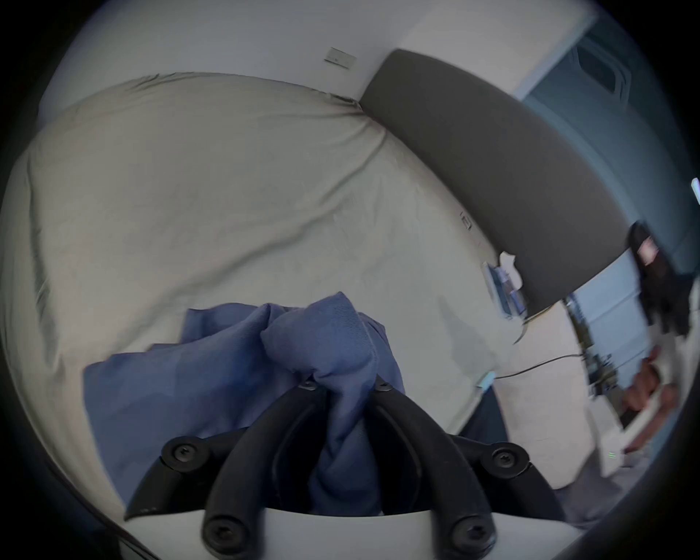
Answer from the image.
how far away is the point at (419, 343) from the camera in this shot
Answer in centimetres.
About 26.6 cm.
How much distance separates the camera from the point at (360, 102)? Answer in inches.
About 40.9 in.
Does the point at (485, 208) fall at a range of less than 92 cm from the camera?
Yes
